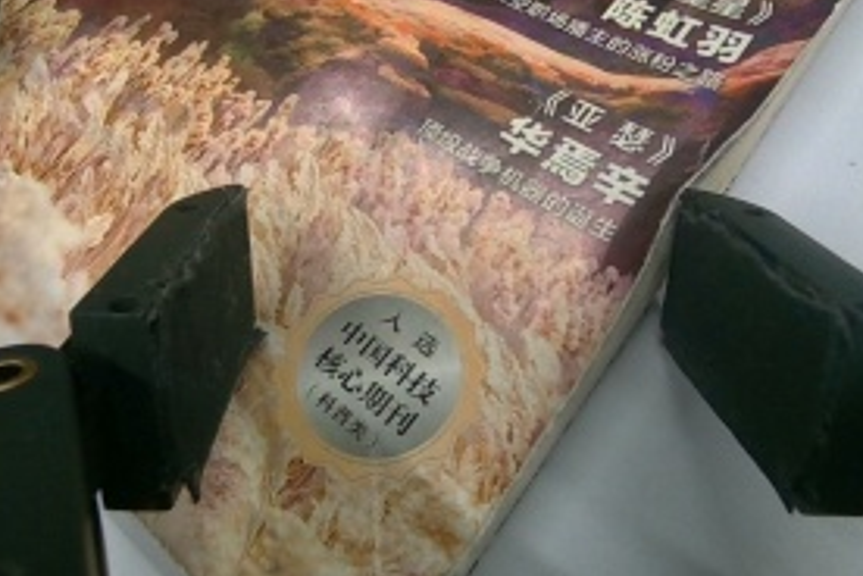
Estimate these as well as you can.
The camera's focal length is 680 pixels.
**Compared to the book, which way vertically is the round silver seal in the image, down or up? Format: JSON**
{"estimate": "down"}

**Is the 10 millimetres opening of the gripper too small for the round silver seal? Format: JSON**
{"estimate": true}

